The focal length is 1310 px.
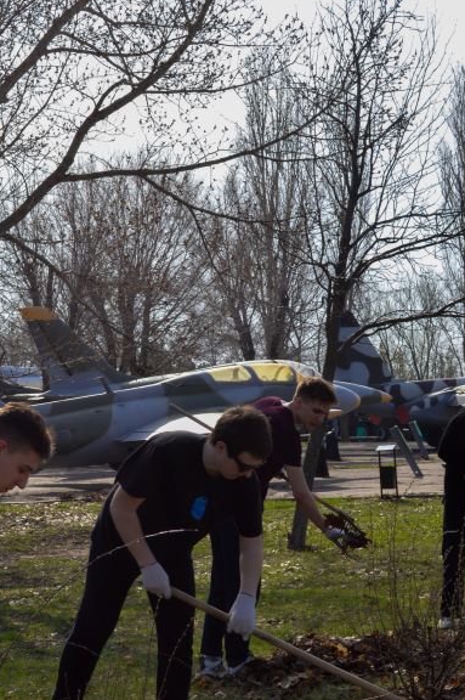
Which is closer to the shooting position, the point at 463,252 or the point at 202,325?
the point at 463,252

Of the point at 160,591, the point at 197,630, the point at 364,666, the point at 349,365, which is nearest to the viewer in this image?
the point at 160,591

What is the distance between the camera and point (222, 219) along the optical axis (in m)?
15.9

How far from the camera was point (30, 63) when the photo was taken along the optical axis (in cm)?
1272

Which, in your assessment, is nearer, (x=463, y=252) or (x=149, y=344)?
(x=463, y=252)

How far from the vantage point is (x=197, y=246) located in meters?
22.2

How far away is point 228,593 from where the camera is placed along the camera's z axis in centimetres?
772

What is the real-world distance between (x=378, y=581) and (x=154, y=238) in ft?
44.2

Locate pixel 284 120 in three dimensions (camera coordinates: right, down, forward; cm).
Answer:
(67, -293, 1706)

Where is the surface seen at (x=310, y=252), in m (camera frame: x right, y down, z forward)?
(0.89, -1.12, 15.22)

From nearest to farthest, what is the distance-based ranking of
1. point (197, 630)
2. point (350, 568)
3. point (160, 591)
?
1. point (160, 591)
2. point (197, 630)
3. point (350, 568)

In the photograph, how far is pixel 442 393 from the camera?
136 feet

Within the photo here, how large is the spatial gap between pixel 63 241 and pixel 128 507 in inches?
422

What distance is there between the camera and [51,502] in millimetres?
21917

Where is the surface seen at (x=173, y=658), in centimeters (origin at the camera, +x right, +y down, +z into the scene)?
(-25, 127, 538)

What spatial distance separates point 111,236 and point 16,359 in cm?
384

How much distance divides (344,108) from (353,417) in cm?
2975

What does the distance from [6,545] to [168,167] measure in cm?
493

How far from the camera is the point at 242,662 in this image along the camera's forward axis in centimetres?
747

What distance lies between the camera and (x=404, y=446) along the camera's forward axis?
1015 inches

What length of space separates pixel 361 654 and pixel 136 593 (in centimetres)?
412

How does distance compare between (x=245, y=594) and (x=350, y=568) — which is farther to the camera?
(x=350, y=568)

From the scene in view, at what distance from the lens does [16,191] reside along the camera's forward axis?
43.3ft
